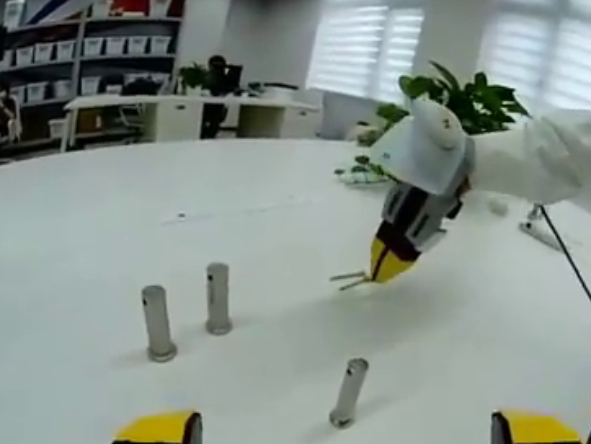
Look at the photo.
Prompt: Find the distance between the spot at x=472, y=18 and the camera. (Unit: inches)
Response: The depth is 87.7 in.

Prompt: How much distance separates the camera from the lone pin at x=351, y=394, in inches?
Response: It's roughly 8.3 in from the lens.

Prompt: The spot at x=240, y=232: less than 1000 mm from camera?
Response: yes

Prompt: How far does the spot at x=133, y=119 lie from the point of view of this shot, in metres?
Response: Its depth is about 4.039 m.

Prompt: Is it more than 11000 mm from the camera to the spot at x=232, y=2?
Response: no

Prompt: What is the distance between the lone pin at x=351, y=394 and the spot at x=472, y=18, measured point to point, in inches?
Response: 120.0 in or so.

